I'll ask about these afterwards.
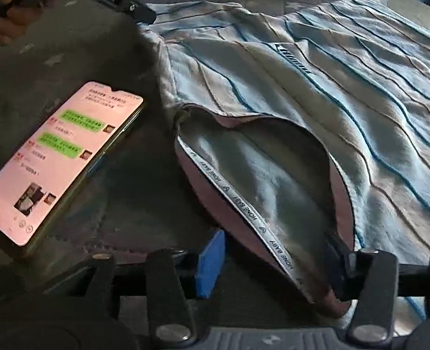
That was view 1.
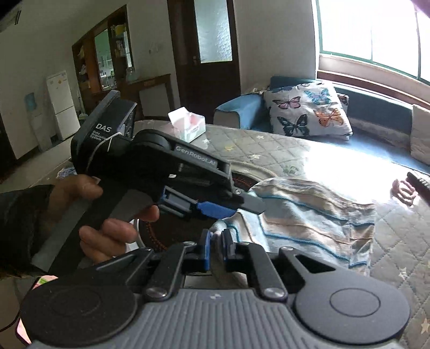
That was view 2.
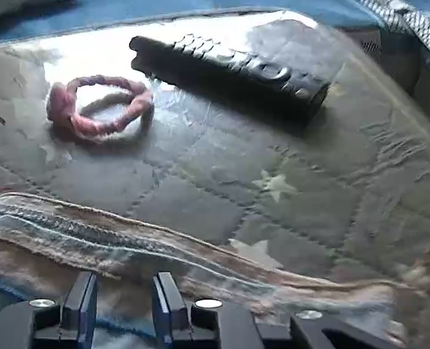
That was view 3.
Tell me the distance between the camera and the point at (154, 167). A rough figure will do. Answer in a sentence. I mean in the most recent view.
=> The point at (154, 167) appears at a camera distance of 11 inches.
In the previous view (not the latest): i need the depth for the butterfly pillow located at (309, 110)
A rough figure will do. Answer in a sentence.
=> Seen from the camera, the butterfly pillow located at (309, 110) lies at a depth of 49 inches.
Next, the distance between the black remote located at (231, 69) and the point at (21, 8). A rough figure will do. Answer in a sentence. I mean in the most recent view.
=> The Euclidean distance from the black remote located at (231, 69) to the point at (21, 8) measures 45 inches.
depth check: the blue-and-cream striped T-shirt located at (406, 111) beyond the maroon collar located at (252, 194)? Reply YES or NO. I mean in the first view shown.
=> YES
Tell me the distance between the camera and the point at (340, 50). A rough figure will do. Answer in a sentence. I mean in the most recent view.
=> The image puts the point at (340, 50) at a depth of 16 inches.
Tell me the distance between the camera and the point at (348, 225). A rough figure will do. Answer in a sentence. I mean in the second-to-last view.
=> The scene depth at the point at (348, 225) is 9 inches.
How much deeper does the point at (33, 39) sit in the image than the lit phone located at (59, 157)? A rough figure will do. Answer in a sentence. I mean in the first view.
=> The point at (33, 39) is farther from the camera than the lit phone located at (59, 157) by 5 inches.
